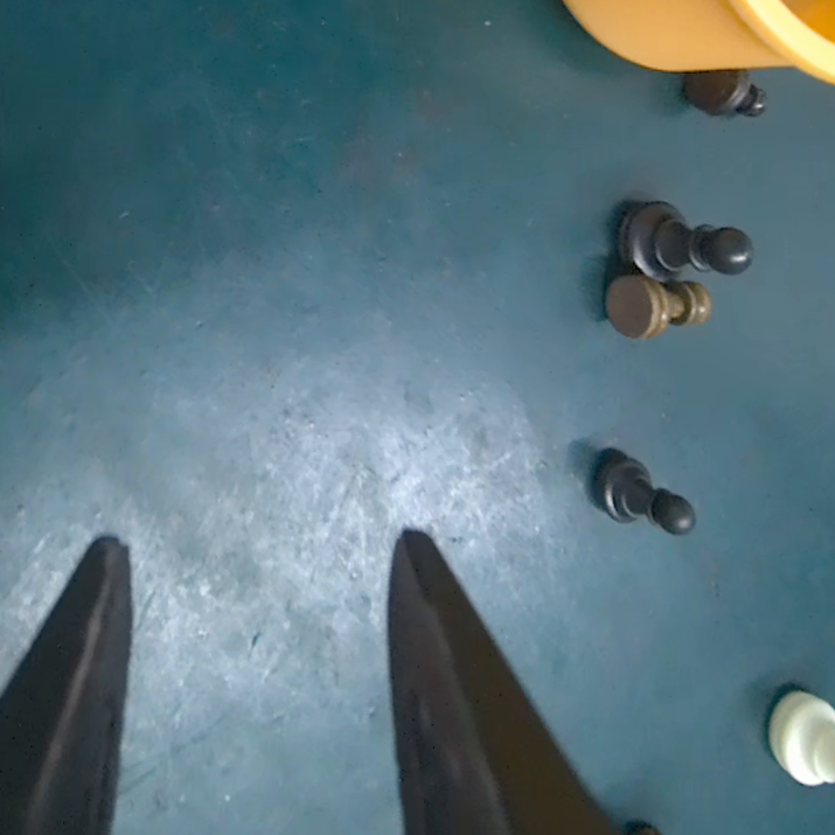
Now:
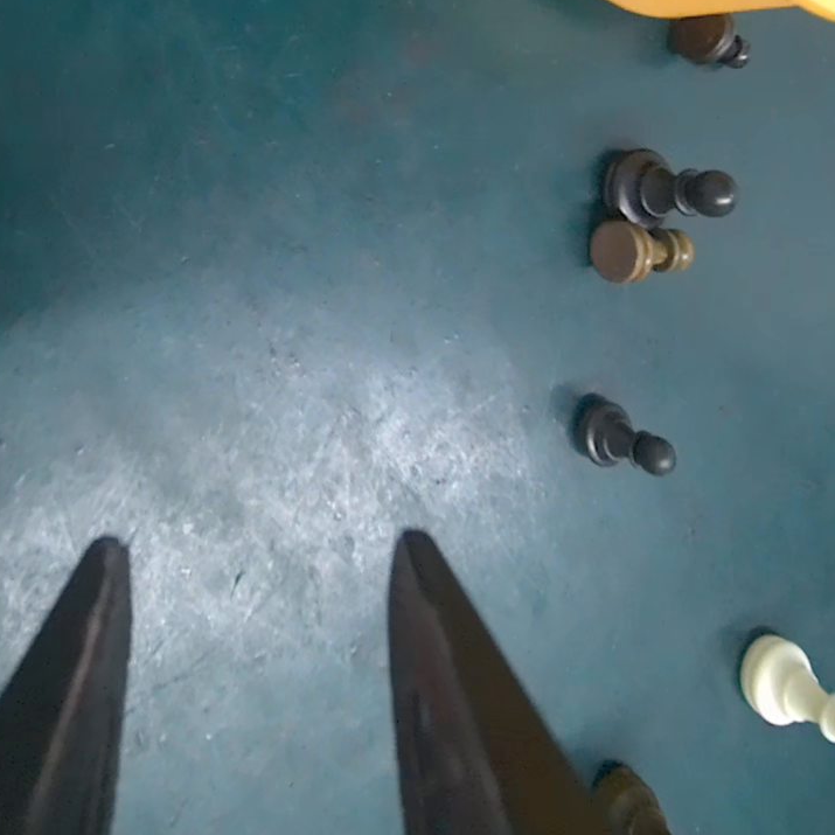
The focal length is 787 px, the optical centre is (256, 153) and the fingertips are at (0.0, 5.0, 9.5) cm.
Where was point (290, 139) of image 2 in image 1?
[301, 202]
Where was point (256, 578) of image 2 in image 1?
[273, 639]
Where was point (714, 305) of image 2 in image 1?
[734, 355]
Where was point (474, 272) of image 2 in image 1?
[488, 329]
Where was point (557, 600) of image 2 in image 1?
[578, 658]
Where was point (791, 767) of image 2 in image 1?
[822, 829]
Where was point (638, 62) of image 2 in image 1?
[652, 111]
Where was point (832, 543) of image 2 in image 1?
out of view
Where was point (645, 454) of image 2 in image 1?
[664, 513]
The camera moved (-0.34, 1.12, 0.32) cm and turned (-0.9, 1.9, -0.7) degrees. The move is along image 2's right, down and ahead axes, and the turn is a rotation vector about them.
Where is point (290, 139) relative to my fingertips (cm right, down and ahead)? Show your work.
Match in image 1: (301, 202)
Lens distortion: small, but non-square pixels can throw off triangulation
Depth: about 18.6 cm
Right of the camera = (x - centre x) * depth / focal length = (290 - 256) * 18.6 / 787 = 0.8 cm
Down from the camera = (y - centre y) * depth / focal length = (139 - 153) * 18.6 / 787 = -0.3 cm
From the fingertips = (right, down, depth) - fingertips = (0.8, -0.3, 18.6) - (0.0, 5.0, 9.5) = (0.8, -5.3, 9.1) cm
Between the fingers? no
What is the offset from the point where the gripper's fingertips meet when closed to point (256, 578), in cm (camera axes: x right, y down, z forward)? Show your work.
Match in image 1: (273, 639)
Lens distortion: small, but non-square pixels can throw off triangulation
Depth: about 18.1 cm
Right of the camera: about 0.0 cm
Down from the camera: about 9.2 cm
From the fingertips = (right, down, depth) - fingertips = (0.0, 9.2, 18.1) - (0.0, 5.0, 9.5) = (0.0, 4.2, 8.6) cm
Between the fingers? no
